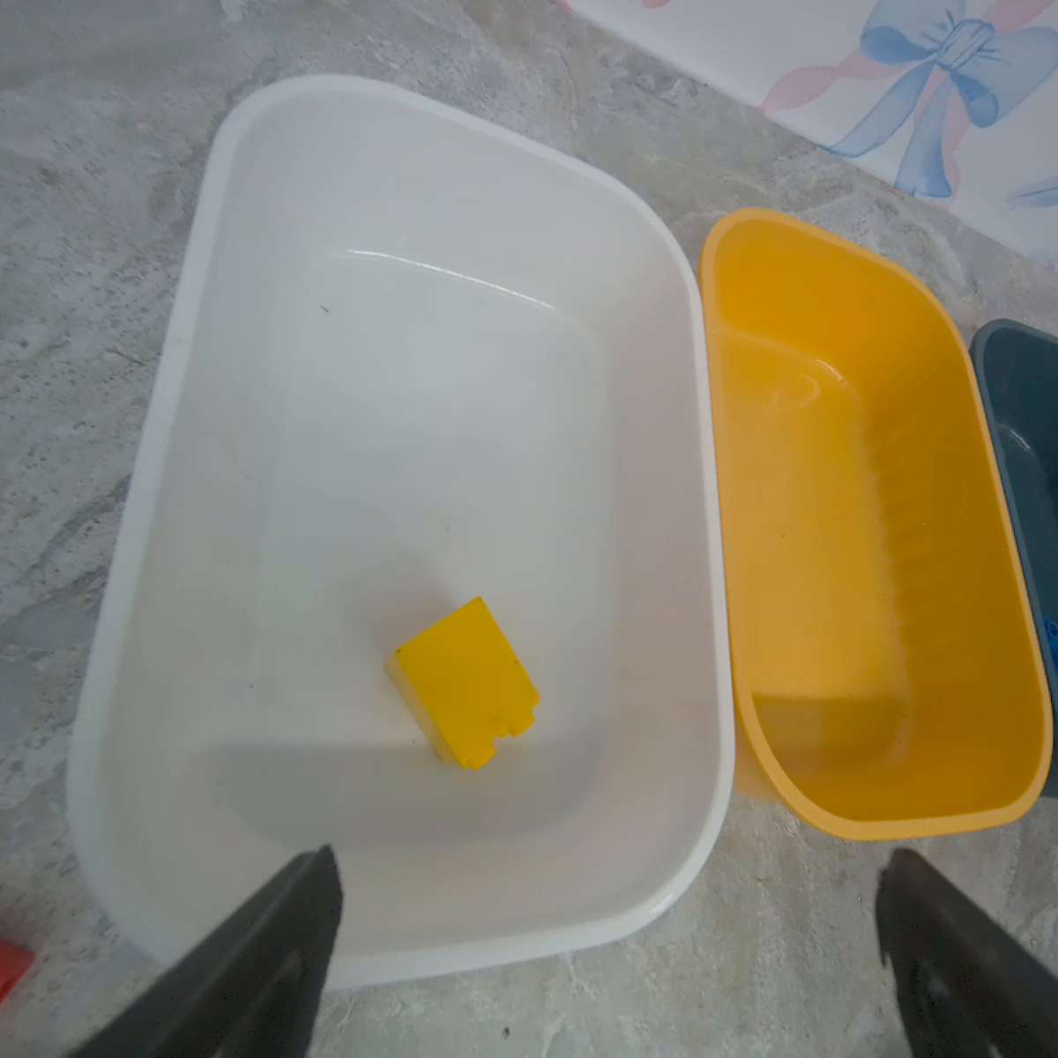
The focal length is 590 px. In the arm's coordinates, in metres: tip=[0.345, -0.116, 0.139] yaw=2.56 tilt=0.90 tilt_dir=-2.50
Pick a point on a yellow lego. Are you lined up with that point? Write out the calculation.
Yellow lego: pixel (463, 681)
Spot straight below the gripper: (453, 833)
Gap right in the image ≈ -0.006 m
Gap up in the image ≈ 0.042 m
Image right, in the arm's axes = (cos(yaw), sin(yaw)) = (cos(2.56), sin(2.56)) = (-0.836, 0.549)
Image up, in the arm's axes = (-sin(yaw), cos(yaw)) = (-0.549, -0.836)
Move = gap right × image right + gap up × image up = -0.006 × (-0.836, 0.549) + 0.042 × (-0.549, -0.836) = (-0.018, -0.038) m
New position = tip + move = (0.345, -0.116) + (-0.018, -0.038) = (0.327, -0.154) m
Length of the move = √((-0.018)² + (-0.038)²) = 0.042 m
Lined up (within 0.02 m)? 0.042 ≥ 0.02, so no
